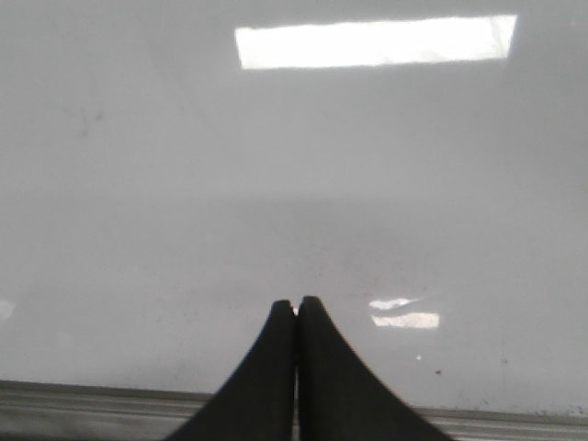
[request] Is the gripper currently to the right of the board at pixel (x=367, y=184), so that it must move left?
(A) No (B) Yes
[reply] A
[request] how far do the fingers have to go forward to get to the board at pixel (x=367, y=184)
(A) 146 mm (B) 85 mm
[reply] B
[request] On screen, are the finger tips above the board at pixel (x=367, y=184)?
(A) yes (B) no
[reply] B
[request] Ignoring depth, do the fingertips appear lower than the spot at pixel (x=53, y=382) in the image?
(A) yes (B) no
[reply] B
